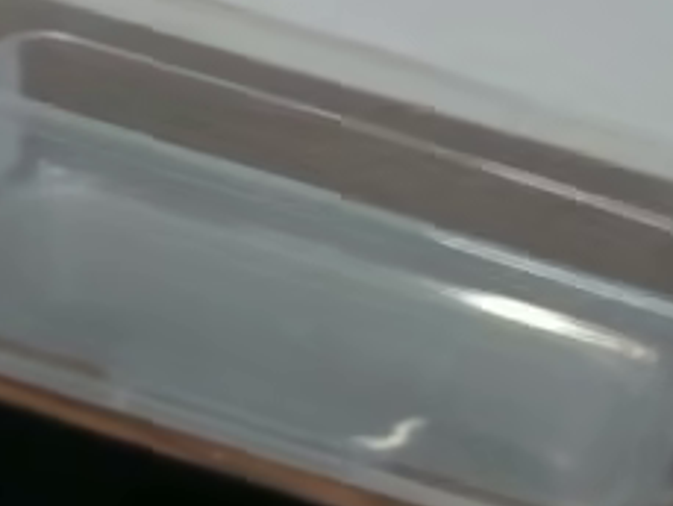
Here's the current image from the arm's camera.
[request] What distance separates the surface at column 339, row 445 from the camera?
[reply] Around 34.2 centimetres
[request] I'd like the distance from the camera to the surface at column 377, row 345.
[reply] Around 32.8 centimetres
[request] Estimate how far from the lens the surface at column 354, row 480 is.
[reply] Around 33.6 centimetres
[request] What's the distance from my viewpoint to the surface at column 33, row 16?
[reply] Around 42.6 centimetres
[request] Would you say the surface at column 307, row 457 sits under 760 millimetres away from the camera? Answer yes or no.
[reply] Yes
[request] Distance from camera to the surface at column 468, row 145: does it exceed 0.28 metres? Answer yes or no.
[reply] Yes
